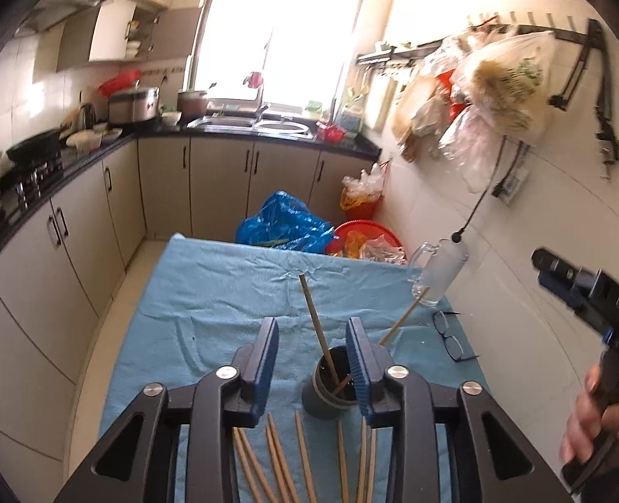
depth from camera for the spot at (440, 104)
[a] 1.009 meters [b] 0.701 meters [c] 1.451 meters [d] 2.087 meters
b
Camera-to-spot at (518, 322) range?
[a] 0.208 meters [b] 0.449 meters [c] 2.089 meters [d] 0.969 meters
b
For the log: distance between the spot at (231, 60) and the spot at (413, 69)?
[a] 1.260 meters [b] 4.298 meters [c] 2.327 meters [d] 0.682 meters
a
